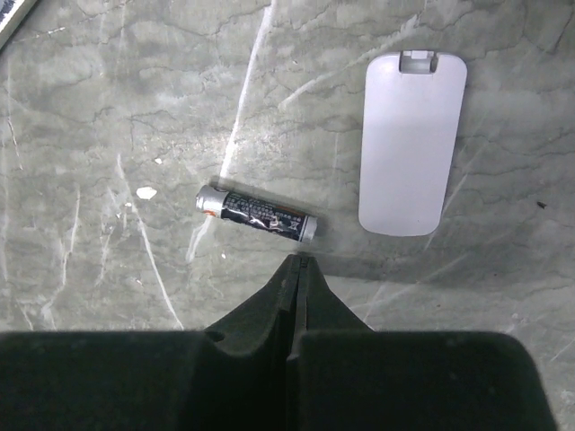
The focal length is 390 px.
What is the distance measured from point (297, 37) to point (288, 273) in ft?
0.229

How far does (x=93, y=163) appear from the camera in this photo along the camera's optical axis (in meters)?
0.149

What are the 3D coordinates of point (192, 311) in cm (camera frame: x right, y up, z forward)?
(-4.2, -4.3, 17.9)

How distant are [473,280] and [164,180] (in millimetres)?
120

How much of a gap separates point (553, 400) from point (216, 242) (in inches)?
6.39

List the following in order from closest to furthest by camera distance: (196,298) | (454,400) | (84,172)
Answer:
(454,400), (84,172), (196,298)

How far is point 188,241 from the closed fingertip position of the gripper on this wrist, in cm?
4.6

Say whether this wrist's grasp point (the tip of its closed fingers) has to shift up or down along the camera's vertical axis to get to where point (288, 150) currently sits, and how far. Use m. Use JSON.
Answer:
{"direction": "up", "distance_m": 0.040}

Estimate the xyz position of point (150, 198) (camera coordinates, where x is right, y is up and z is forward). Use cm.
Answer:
(-5.2, 0.6, 15.2)

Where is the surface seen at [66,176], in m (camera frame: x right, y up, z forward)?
(-0.084, 0.015, 0.155)

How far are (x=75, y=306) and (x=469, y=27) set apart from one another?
0.201 meters

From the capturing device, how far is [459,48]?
0.104m

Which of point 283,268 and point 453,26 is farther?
point 283,268

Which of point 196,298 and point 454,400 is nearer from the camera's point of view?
point 454,400

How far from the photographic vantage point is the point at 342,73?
0.375 feet

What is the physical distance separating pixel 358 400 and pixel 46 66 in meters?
0.148

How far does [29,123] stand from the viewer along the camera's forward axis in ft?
0.479

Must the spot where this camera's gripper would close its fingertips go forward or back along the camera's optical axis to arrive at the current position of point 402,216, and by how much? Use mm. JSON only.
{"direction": "back", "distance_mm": 19}

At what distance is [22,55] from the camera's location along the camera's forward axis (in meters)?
0.133

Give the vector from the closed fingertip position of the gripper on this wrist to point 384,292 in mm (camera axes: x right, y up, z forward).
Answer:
(33, -12, 3)

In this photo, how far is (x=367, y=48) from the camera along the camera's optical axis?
0.359 ft

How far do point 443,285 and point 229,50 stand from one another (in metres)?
0.112

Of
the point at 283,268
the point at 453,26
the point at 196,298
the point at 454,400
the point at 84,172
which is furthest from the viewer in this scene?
the point at 196,298

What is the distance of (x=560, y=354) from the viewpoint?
15.0 cm

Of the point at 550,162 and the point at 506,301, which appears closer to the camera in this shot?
the point at 550,162

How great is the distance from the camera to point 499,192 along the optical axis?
4.81 inches

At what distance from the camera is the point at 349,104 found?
118 millimetres
